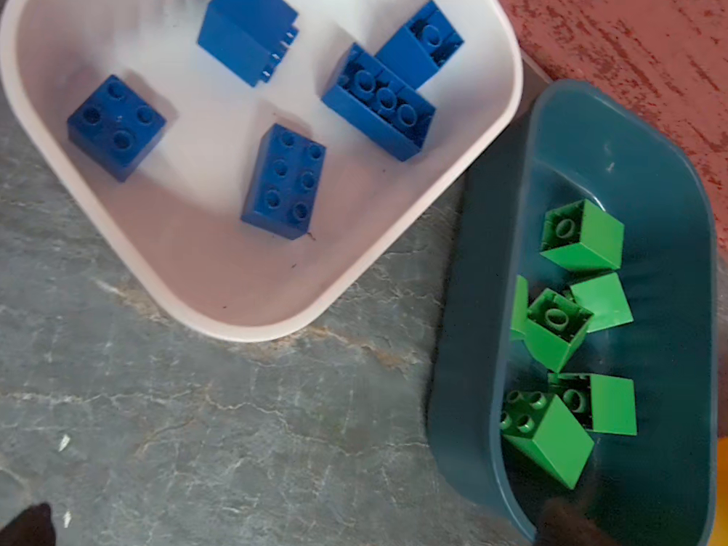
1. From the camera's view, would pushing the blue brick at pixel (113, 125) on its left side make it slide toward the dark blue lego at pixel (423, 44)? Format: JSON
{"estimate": "yes"}
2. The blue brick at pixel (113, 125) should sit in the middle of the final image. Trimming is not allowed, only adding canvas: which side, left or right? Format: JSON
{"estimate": "left"}
